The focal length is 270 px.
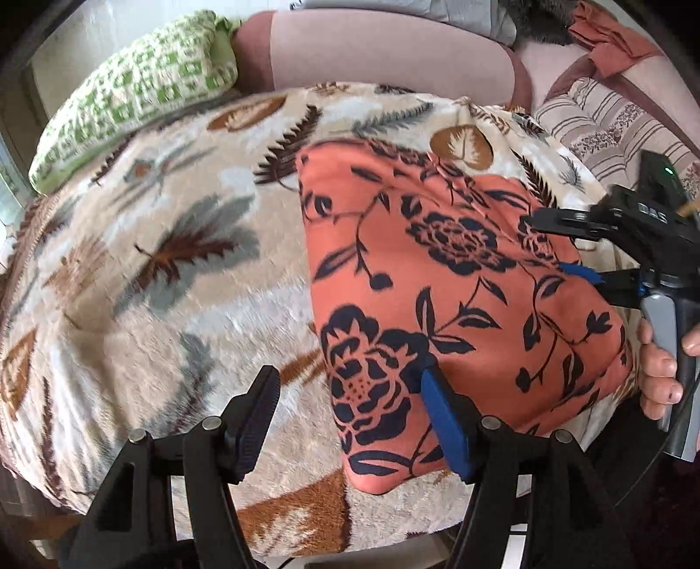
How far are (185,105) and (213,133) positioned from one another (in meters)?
0.134

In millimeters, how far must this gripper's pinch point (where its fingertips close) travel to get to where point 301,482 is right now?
85

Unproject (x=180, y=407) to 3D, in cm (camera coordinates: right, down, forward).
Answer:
(-11.7, 7.4, 14.9)

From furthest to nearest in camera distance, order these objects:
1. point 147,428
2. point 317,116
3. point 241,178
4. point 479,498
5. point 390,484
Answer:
point 317,116, point 241,178, point 147,428, point 390,484, point 479,498

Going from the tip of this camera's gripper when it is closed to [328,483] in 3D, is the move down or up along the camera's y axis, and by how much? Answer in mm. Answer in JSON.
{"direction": "down", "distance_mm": 80}

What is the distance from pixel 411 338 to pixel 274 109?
1.448 ft

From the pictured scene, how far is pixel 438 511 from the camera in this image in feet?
0.464

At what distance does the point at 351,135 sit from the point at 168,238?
26.9cm

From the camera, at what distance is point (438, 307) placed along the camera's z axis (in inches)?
5.39

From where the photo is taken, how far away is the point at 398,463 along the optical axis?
0.109m

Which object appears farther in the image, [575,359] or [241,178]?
[241,178]

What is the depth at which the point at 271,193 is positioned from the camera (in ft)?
0.837

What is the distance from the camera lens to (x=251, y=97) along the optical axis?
393 millimetres

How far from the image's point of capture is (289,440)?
0.491 ft

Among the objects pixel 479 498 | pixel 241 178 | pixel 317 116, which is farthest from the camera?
pixel 317 116

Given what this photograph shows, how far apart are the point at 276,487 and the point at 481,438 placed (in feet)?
0.440

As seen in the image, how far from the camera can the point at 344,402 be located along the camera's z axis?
124mm

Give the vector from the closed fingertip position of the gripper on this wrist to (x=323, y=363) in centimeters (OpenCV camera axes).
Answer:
(-1.7, 0.7, 4.5)

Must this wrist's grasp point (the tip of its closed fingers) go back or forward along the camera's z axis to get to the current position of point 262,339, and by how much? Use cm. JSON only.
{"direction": "forward", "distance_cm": 4.9}

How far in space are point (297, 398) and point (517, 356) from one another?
13.5 cm

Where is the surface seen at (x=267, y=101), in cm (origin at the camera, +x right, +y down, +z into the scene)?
(-14.9, -36.9, 37.8)

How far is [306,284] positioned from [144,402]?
0.159 meters

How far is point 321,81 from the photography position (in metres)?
0.434

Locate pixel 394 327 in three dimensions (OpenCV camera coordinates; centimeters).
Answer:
(2.3, 1.3, 13.3)

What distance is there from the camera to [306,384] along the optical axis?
167mm

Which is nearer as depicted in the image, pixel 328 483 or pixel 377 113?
pixel 328 483

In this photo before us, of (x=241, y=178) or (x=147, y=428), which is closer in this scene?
(x=147, y=428)
